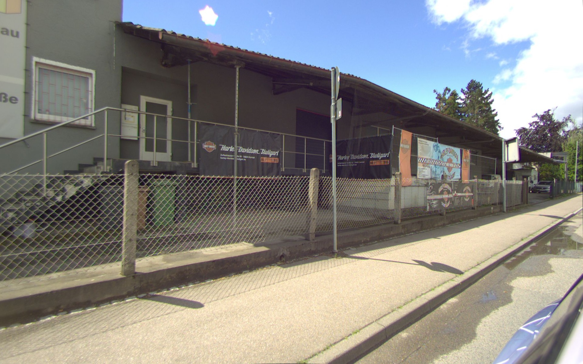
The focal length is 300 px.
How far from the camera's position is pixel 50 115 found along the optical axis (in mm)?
7160

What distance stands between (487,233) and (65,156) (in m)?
10.9

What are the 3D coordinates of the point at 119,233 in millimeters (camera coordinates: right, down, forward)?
(-3386, 1069, 6083)

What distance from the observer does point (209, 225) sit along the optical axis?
7.25 m

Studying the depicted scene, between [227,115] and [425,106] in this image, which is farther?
[425,106]

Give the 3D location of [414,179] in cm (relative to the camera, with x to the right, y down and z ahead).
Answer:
(434, 4, 1034)

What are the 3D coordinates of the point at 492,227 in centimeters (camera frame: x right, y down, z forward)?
(606, 139, 894)

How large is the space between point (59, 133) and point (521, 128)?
85.2 m

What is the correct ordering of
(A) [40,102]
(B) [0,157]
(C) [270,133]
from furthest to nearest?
1. (C) [270,133]
2. (A) [40,102]
3. (B) [0,157]

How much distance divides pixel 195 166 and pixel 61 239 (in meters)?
3.16

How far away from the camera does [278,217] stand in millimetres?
8831

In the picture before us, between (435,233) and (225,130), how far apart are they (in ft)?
20.1

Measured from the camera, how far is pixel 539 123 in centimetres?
6570

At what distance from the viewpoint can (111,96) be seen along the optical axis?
312 inches

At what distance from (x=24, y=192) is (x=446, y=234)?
10.1 metres

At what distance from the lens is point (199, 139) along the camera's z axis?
7731 mm

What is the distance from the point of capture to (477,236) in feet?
24.5

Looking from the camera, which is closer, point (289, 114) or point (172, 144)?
point (172, 144)

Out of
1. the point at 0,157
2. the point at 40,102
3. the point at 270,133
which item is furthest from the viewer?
the point at 270,133

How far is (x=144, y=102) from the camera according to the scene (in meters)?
10.4

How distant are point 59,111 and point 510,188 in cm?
1812

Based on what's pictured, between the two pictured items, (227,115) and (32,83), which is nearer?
(32,83)

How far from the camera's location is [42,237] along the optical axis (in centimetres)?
556
